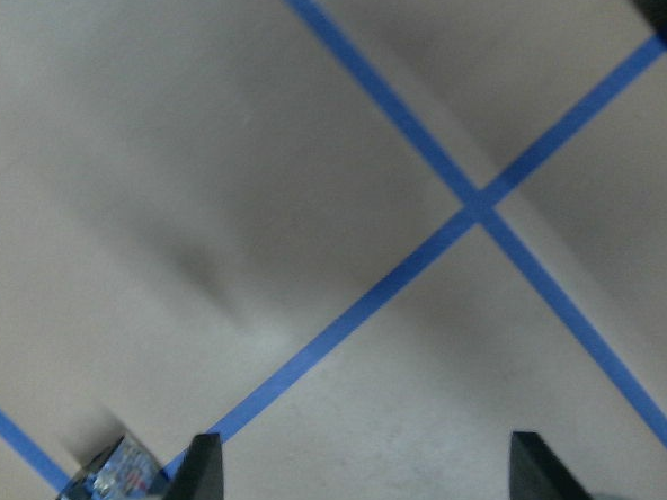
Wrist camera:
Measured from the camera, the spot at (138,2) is 22.7 centimetres away.
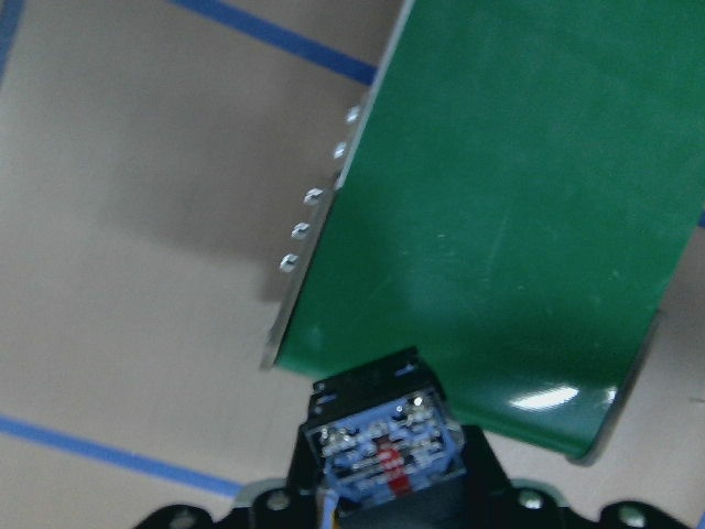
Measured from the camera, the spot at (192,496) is 29.2 centimetres away.
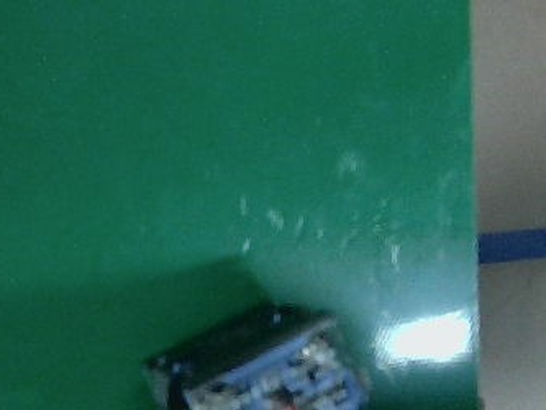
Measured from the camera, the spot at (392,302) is 17.2 centimetres away.
